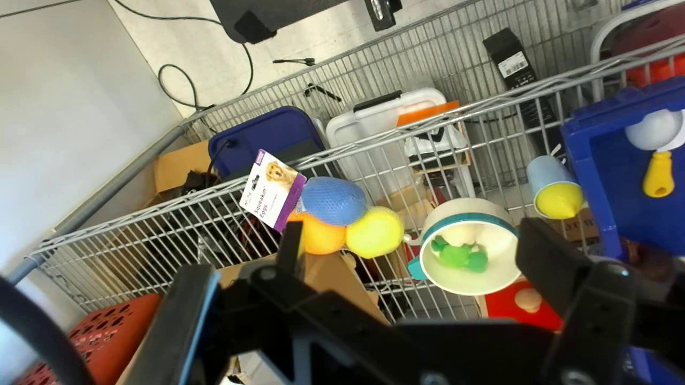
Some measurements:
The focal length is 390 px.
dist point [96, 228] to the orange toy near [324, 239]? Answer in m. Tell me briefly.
Between point [96, 228] and the orange toy near [324, 239], the distance is 0.449 meters.
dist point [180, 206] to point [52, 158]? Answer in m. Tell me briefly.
Between point [180, 206] and point [52, 158], the distance is 0.526 meters.
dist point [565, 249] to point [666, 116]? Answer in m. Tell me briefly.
Between point [565, 249] and point [666, 116], the distance is 0.326 meters.
